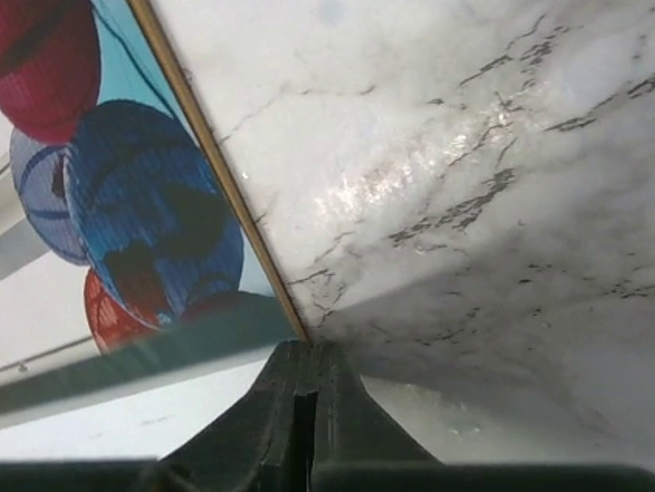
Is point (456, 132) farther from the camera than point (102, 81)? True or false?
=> false
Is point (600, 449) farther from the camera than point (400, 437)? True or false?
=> true
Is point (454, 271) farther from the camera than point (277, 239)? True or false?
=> false
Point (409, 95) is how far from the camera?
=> 118 millimeters
